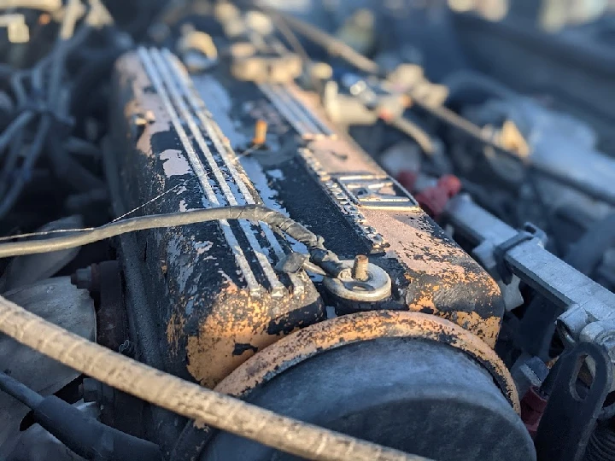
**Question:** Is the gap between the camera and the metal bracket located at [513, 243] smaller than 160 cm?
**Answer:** yes

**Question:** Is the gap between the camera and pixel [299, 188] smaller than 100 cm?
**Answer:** yes

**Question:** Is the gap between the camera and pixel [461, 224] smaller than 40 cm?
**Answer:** no

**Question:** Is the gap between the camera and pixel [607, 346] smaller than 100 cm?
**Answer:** yes

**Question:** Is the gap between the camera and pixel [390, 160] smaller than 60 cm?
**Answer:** no

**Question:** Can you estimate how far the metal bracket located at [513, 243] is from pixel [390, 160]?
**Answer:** Straight line: 337 mm.

